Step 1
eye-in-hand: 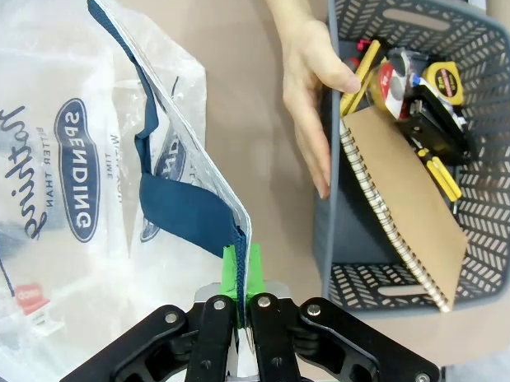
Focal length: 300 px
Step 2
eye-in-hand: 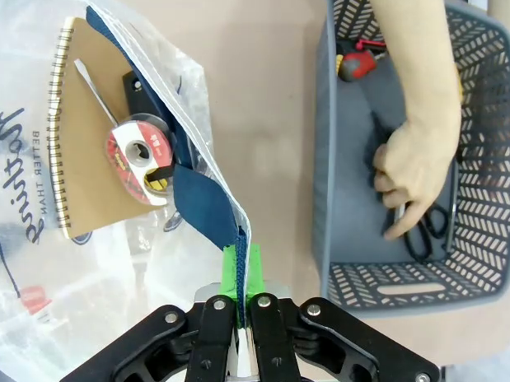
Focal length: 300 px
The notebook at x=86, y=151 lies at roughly 9.9 inches from the camera.
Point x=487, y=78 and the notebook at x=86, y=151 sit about 17.7 inches from each other.
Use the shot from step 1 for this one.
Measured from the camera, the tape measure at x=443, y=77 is 12.2 inches away.
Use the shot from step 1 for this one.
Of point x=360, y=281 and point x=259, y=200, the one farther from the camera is point x=259, y=200.
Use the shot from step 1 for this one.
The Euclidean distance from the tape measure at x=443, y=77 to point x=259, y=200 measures 11.3 inches.
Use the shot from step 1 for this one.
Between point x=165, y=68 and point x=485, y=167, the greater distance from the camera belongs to point x=165, y=68.
